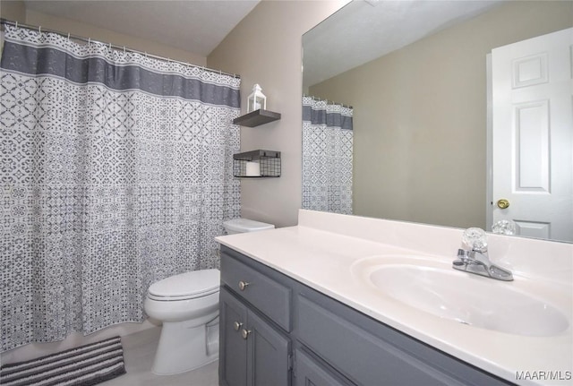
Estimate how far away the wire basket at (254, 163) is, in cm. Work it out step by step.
Edge pixels: (233, 163), (281, 163)
Actual size ≈ 34.4 cm
Size in pixels = 281 - 233 = 48 px
Focal length ≈ 250 px
Depth = focal length · actual size / size in pixels = 250 · 34.4 / 48 = 179.2 cm
